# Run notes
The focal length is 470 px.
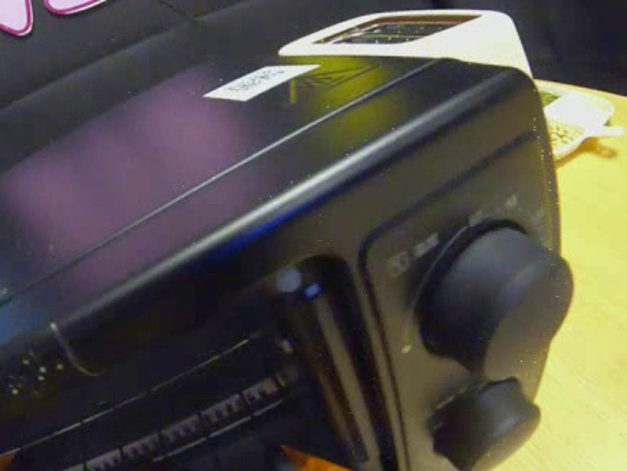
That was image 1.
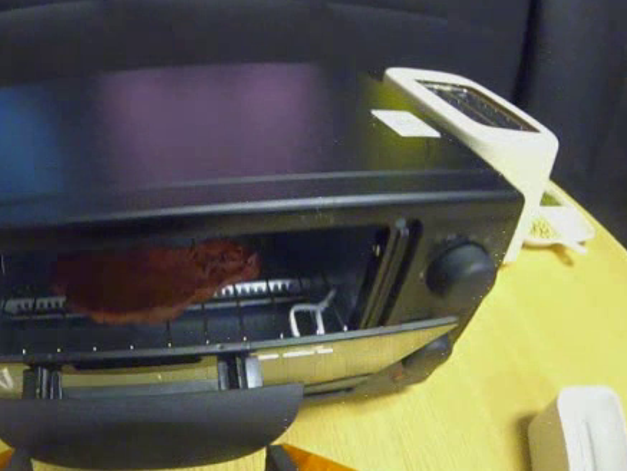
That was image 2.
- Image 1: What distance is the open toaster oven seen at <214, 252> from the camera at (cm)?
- 7.4 cm
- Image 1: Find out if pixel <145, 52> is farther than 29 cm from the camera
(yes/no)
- Yes
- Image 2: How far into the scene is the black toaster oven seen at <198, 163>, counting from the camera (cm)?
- 19.9 cm
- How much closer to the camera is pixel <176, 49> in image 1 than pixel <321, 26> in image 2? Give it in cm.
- 16.3 cm
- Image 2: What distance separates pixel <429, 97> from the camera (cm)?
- 43.9 cm
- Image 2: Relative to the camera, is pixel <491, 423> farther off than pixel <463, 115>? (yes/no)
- No
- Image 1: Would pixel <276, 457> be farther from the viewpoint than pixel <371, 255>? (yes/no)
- Yes
